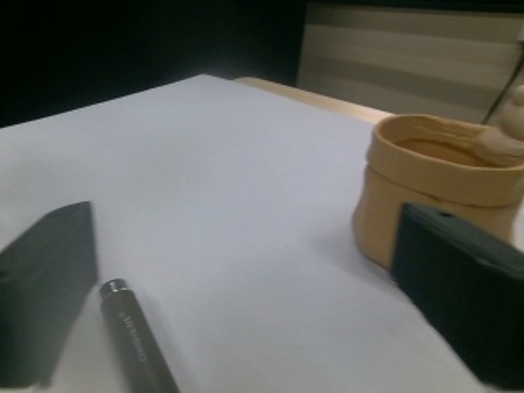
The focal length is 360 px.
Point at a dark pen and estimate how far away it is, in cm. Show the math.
Position in the image: (135, 336)
Edges: (117, 348), (151, 333)
Size in pixels = √((151 − 117)² + (348 − 333)²) = 37 px
Physical size ≈ 1.7 cm
Depth = focal length × physical size / size in pixels = 360 × 1.7 / 37 = 16.5 cm
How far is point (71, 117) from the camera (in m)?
0.462
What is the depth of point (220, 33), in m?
1.059
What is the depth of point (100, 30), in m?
0.833
